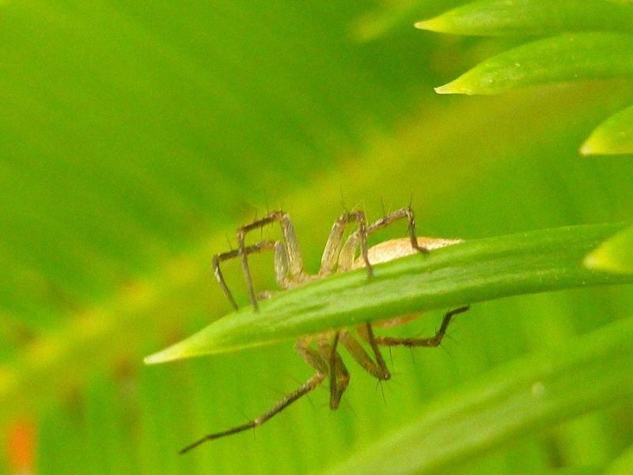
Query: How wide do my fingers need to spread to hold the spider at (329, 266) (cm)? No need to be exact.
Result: 1 cm wide.
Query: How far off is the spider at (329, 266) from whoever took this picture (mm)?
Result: It's roughly 69 mm from the lens.
